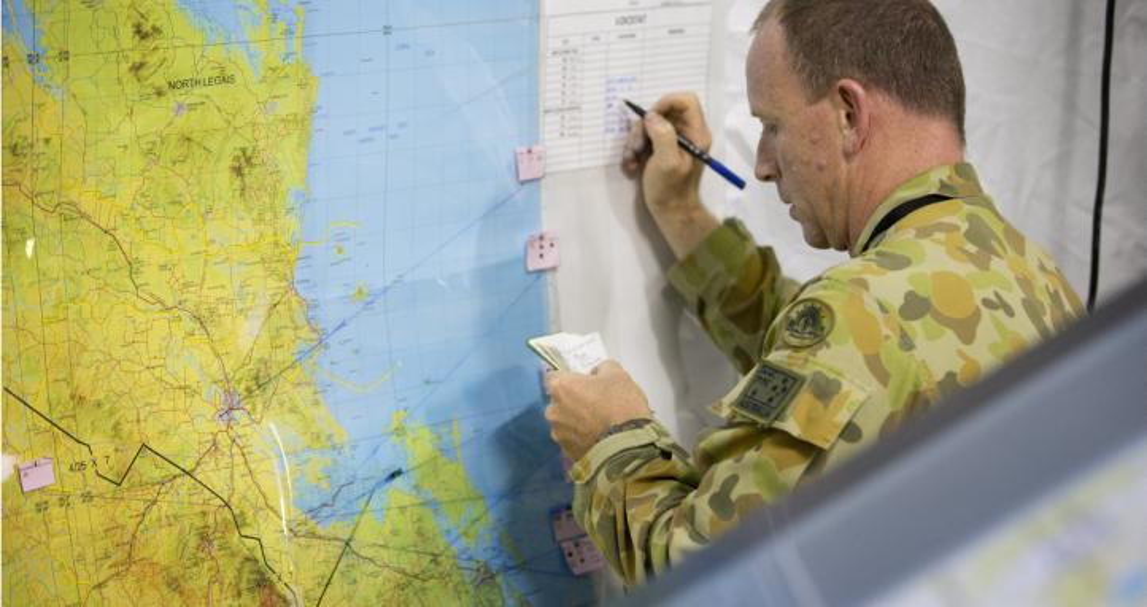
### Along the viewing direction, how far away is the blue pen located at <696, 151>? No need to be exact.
around 1.9 m

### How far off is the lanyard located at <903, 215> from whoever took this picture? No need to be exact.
around 1.7 m

